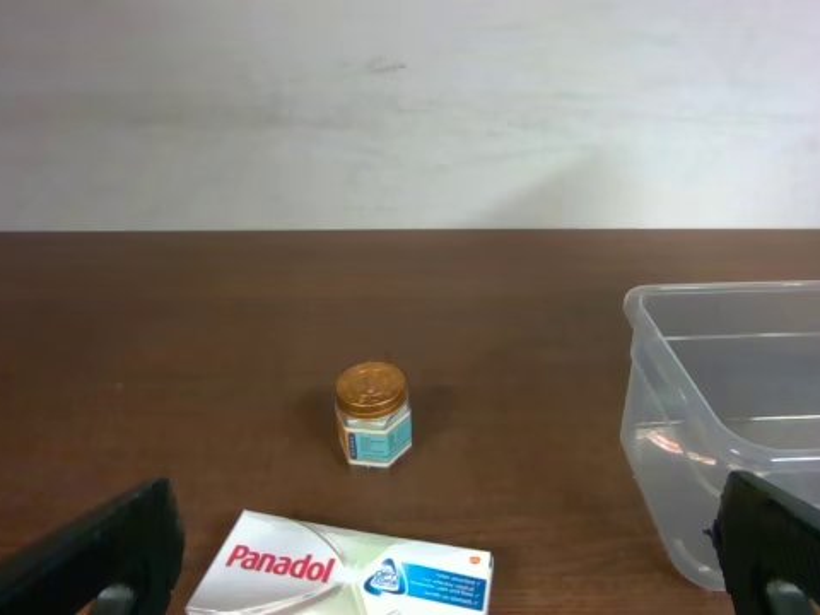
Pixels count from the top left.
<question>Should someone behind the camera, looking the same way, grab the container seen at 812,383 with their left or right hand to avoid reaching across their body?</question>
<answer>right</answer>
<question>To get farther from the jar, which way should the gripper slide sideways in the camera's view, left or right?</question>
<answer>right</answer>
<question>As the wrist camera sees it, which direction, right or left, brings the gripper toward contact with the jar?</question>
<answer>left</answer>
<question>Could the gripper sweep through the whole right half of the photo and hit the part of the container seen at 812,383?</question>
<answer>yes</answer>
